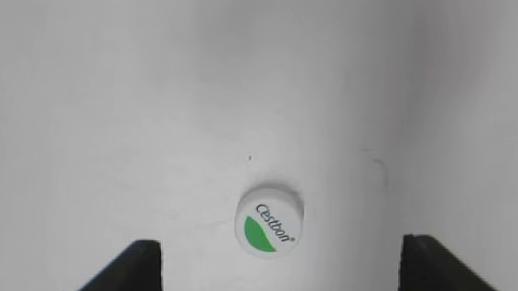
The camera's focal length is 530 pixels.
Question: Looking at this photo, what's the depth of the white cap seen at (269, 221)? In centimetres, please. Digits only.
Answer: 22.9

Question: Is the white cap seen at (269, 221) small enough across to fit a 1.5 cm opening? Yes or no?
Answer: No.

